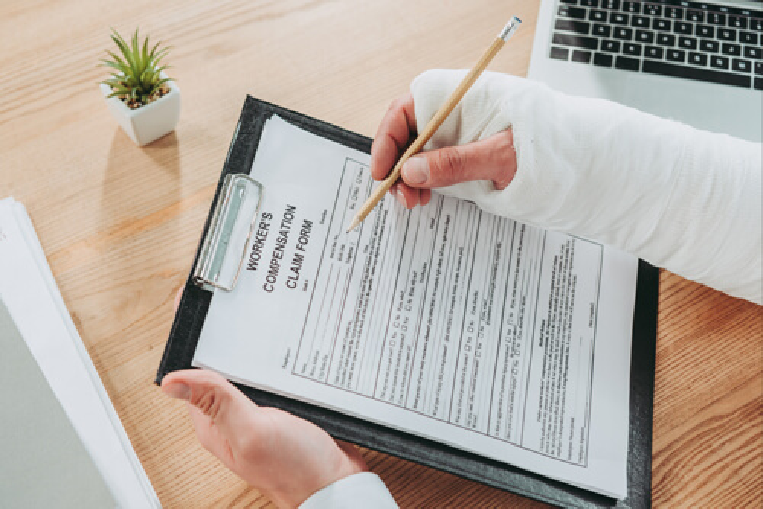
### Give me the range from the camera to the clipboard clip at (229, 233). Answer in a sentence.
Measured from the camera, the clipboard clip at (229, 233) is 676 millimetres away.

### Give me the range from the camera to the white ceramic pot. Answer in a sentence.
Measured from the camera, the white ceramic pot is 718 millimetres away.

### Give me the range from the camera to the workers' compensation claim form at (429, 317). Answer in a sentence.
Measured from the camera, the workers' compensation claim form at (429, 317) is 697 millimetres away.

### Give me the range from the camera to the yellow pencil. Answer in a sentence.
Measured from the camera, the yellow pencil is 685 millimetres away.

